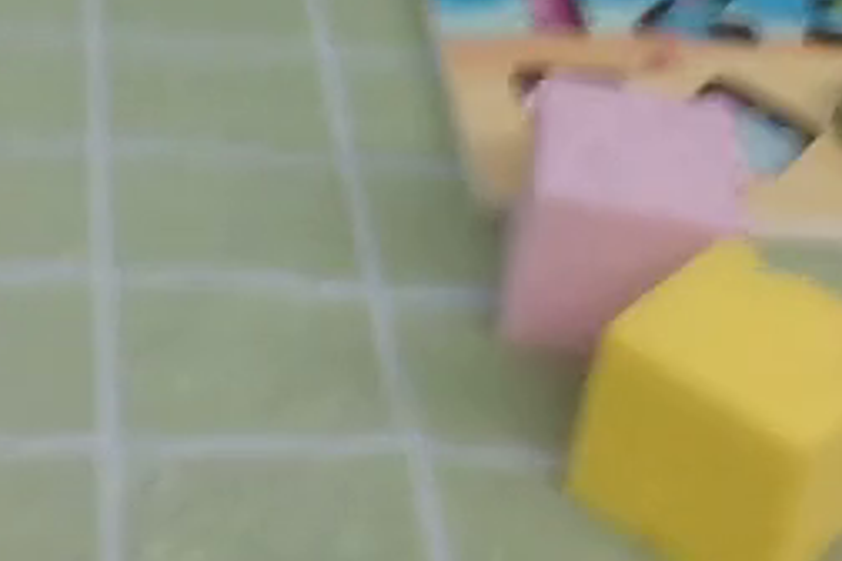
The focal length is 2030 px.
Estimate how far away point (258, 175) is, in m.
0.40
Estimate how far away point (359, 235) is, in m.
0.39
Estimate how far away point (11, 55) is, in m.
0.43
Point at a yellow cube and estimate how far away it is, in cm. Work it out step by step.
Pixel: (750, 392)
Edge pixels: (652, 545), (822, 289)
Apparent span = √((822 − 652)² + (545 − 289)²) = 307 px
Real span ≈ 4.9 cm
Distance from the camera = focal length × real span ÷ apparent span = 2030 × 4.9 ÷ 307 = 32.4 cm
